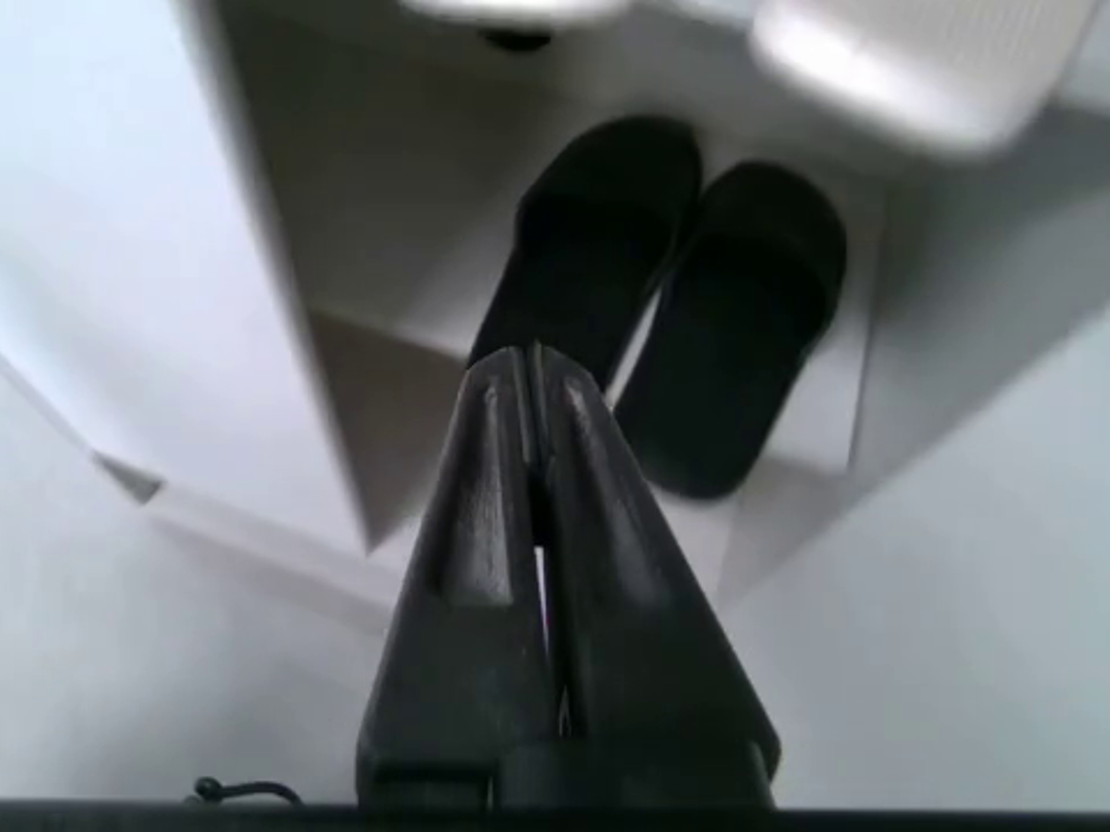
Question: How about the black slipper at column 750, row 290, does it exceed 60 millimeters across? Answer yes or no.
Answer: Yes.

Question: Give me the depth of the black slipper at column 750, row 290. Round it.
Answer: Around 44 centimeters.

